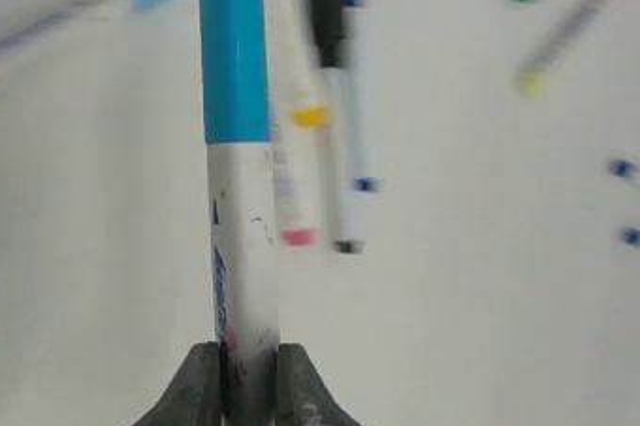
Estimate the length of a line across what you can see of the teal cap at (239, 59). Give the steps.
Real size ≈ 1.2 cm
Endpoints: (203, 61), (267, 58)
Apparent size = √((267 − 203)² + (61 − 58)²) = 64 px
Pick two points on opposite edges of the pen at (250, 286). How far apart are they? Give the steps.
Real size ≈ 1.2 cm
Endpoints: (212, 289), (276, 285)
Apparent size = √((276 − 212)² + (289 − 285)²) = 64 px
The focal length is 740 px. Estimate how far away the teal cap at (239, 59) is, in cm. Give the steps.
Distance = focal length × real size ÷ apparent size = 740 × 1.2 ÷ 64 = 13.9 cm
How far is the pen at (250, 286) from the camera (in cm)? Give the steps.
Distance = focal length × real size ÷ apparent size = 740 × 1.2 ÷ 64 = 13.9 cm
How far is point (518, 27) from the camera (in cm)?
35.7
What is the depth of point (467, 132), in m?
0.336
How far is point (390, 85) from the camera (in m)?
0.307
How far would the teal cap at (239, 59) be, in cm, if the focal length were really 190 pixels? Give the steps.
Distance = focal length × real size ÷ apparent size = 190 × 1.2 ÷ 64 = 3.6 cm
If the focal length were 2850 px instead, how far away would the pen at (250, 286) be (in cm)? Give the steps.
Distance = focal length × real size ÷ apparent size = 2850 × 1.2 ÷ 64 = 53.4 cm
